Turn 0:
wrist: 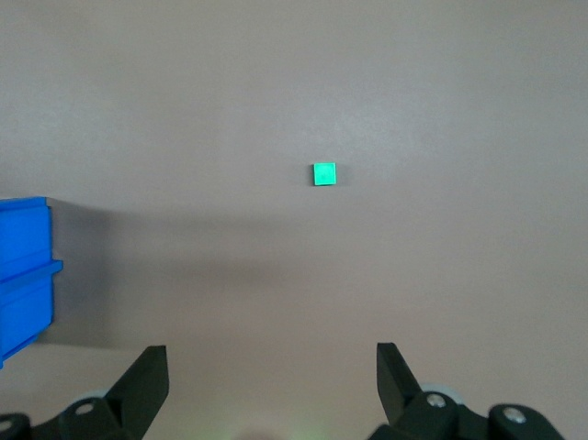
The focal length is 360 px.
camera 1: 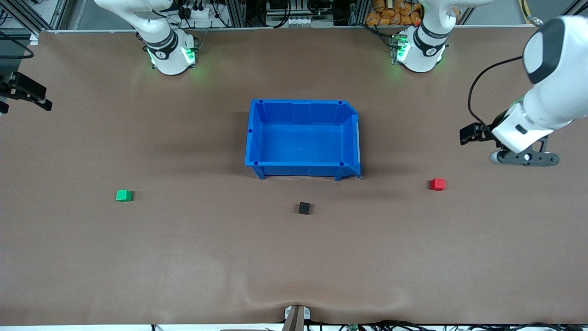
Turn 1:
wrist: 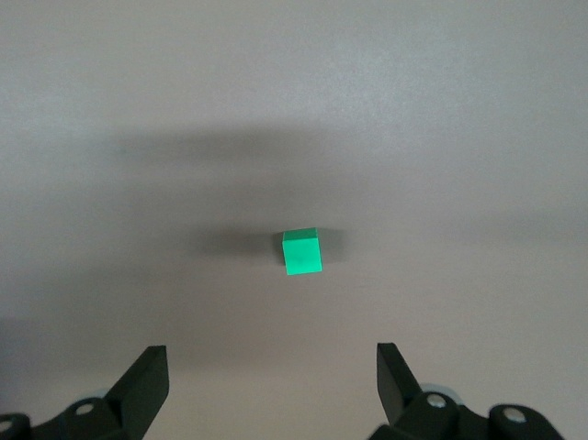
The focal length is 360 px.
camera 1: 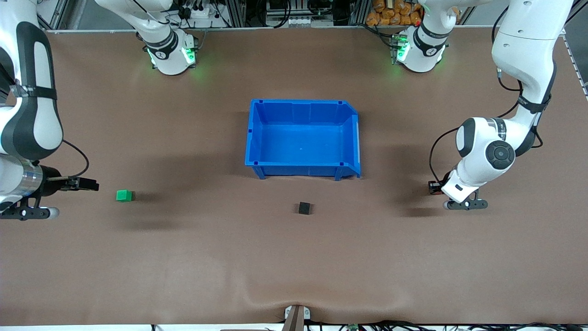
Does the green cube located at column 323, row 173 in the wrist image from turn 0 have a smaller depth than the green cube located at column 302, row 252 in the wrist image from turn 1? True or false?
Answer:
False
